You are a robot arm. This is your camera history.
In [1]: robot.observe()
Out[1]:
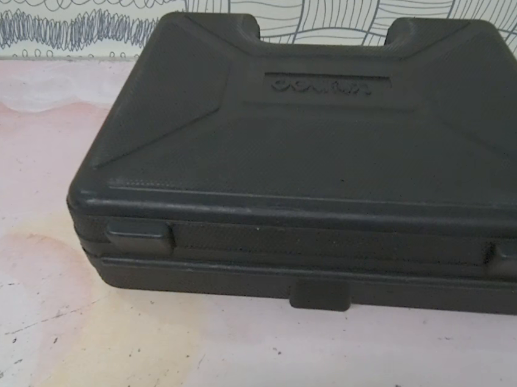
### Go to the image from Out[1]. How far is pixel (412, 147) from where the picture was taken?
It's about 191mm away.

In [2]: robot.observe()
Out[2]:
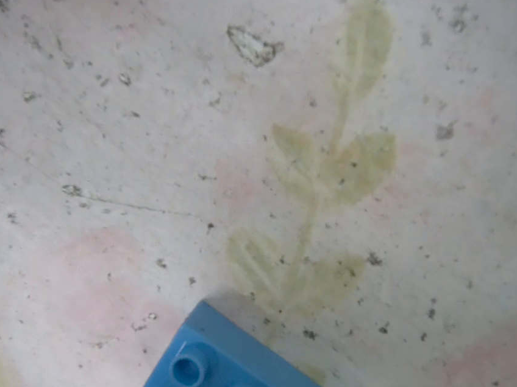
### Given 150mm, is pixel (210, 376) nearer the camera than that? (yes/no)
Yes

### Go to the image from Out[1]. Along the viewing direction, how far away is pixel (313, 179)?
Roughly 176mm.

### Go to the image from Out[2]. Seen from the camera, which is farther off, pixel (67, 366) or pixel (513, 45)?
Pixel (67, 366) is further away.

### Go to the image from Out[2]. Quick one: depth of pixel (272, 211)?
Estimated at 121mm.

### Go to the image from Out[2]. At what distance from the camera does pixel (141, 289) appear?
Close to 128mm.

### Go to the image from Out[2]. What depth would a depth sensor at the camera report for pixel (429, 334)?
Depth: 117mm.

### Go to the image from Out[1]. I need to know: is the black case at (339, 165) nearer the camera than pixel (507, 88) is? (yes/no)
Yes

